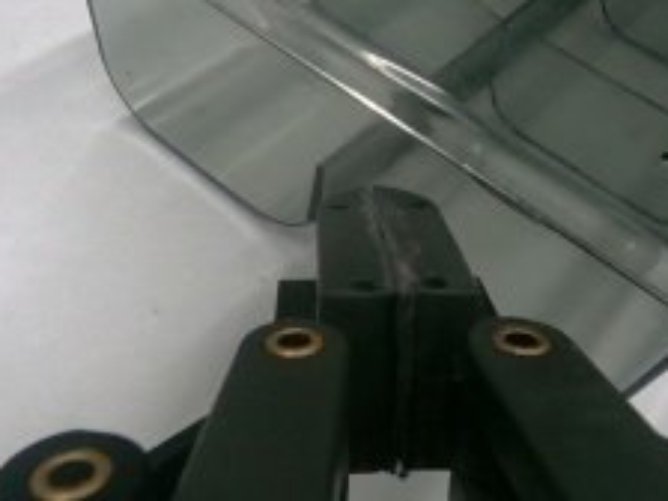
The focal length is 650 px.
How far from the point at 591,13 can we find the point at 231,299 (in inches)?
5.54

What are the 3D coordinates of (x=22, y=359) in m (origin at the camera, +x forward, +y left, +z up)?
(0.110, 0.054, -0.019)

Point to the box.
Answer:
[538,64]

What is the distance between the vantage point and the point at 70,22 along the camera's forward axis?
164 mm

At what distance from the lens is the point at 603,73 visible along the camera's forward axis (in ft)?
0.577

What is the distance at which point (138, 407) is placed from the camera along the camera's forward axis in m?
0.108

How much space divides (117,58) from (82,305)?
0.051 m

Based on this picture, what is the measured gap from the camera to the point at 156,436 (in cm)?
10.5

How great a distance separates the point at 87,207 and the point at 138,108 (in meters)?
0.025

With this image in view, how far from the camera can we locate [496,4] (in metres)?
0.190

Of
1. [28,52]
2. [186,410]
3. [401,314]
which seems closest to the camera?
[401,314]

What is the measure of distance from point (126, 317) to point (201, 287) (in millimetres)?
15

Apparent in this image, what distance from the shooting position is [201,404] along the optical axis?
0.109 meters

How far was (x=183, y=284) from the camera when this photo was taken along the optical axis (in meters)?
0.123

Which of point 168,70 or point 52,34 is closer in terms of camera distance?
point 168,70

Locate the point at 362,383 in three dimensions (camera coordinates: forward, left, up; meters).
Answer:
(0.075, -0.003, -0.016)

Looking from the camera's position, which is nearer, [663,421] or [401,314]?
[401,314]

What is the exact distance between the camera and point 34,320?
0.376 feet
